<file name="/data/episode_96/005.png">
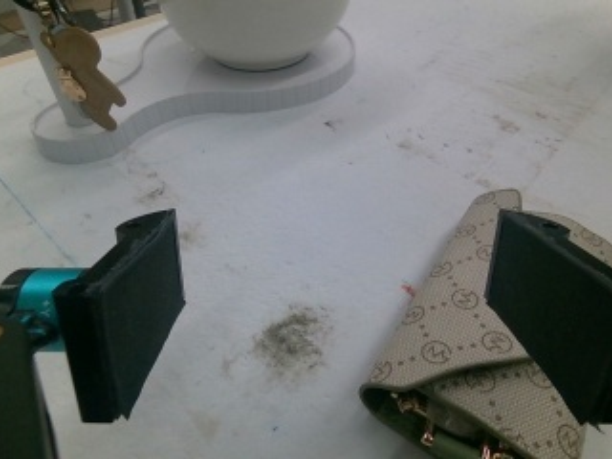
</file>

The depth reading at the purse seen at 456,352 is 13 centimeters.
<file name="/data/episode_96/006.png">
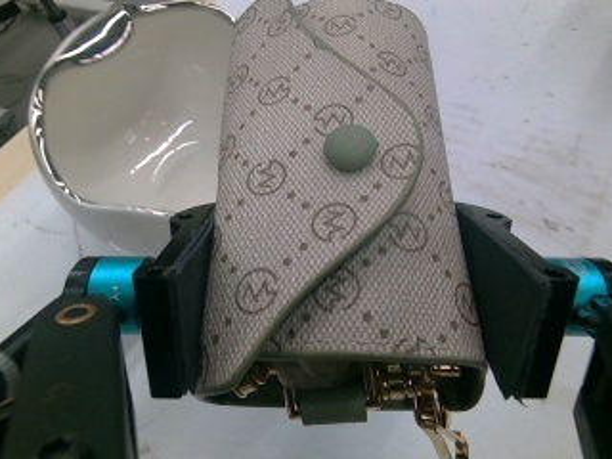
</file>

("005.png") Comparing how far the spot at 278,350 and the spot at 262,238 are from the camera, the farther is the spot at 262,238.
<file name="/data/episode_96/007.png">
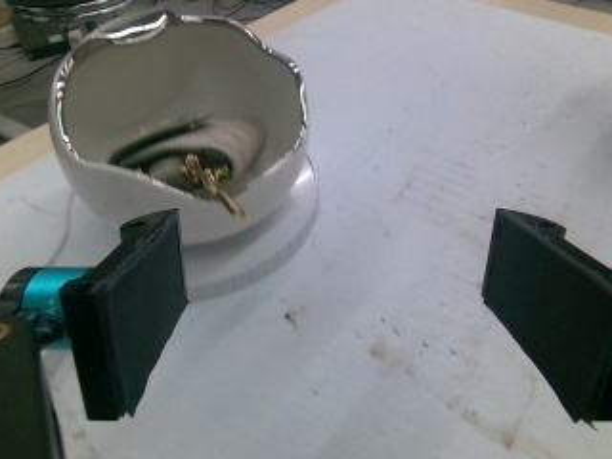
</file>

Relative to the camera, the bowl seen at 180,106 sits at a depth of 27 centimeters.
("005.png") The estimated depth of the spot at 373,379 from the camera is 13 centimeters.
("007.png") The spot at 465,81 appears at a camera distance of 41 centimeters.
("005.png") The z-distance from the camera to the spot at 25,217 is 21 centimeters.
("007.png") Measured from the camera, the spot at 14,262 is 26 centimeters away.
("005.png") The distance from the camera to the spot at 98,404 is 7 centimeters.
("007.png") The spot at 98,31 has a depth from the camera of 20 centimeters.
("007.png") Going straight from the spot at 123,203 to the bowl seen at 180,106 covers 11 centimeters.
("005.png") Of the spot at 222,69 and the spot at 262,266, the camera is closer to the spot at 262,266.
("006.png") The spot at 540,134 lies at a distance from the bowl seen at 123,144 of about 27 centimeters.
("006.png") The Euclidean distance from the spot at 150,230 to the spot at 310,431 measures 12 centimeters.
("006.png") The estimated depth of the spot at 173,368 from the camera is 7 centimeters.
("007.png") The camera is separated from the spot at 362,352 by 22 centimeters.
